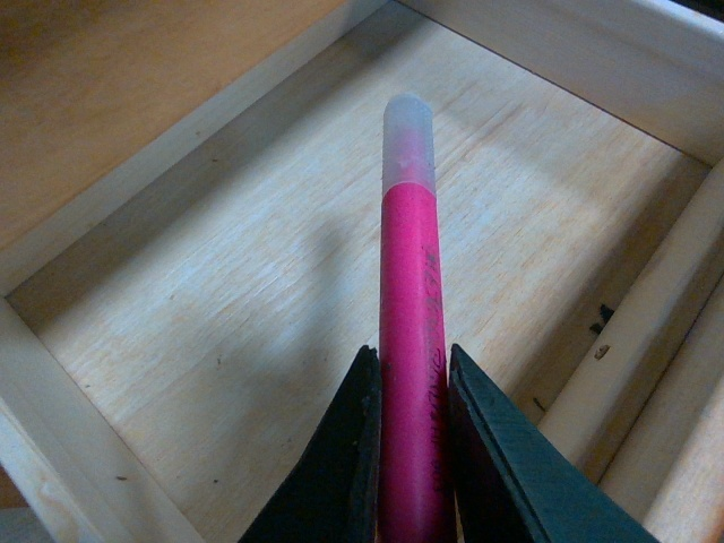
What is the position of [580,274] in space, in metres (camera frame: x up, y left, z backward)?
(0.002, -0.117, -0.241)

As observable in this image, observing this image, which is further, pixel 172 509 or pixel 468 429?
pixel 172 509

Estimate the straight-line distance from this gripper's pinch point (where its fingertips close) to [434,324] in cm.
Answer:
1.3

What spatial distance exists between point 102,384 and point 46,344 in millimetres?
40

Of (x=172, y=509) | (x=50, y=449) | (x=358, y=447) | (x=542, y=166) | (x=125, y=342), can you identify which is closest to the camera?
(x=358, y=447)

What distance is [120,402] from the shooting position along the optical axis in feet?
0.719

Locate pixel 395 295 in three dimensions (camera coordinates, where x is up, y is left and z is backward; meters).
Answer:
(-0.004, -0.008, -0.107)

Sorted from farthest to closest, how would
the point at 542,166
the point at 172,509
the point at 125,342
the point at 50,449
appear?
the point at 542,166
the point at 125,342
the point at 172,509
the point at 50,449

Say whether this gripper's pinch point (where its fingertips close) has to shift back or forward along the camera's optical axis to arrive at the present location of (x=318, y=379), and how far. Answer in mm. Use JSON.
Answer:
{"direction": "forward", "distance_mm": 121}

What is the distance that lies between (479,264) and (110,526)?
19.8 cm

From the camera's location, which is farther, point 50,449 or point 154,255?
point 154,255

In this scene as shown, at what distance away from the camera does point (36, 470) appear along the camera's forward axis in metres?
0.149

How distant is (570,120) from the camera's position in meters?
0.286

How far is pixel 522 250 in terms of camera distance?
9.77 inches

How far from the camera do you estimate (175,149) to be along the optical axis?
0.266 meters

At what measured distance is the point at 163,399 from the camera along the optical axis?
220 mm

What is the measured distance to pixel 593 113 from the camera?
0.944 feet

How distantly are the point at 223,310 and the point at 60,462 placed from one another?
0.100m

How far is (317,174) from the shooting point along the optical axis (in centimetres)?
27.6

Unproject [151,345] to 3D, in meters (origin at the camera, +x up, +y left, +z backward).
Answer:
(-0.035, 0.108, -0.231)

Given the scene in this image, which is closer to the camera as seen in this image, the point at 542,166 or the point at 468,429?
the point at 468,429

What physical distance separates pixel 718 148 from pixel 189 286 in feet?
1.010

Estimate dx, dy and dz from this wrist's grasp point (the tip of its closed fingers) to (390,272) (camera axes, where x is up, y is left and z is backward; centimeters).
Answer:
(2.3, 0.2, -1.0)

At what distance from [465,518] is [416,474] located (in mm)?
12

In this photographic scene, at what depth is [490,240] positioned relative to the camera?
0.251 metres

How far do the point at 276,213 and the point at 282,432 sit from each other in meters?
0.123

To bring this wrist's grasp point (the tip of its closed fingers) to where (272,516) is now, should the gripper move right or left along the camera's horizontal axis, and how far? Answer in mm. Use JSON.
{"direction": "left", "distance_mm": 21}
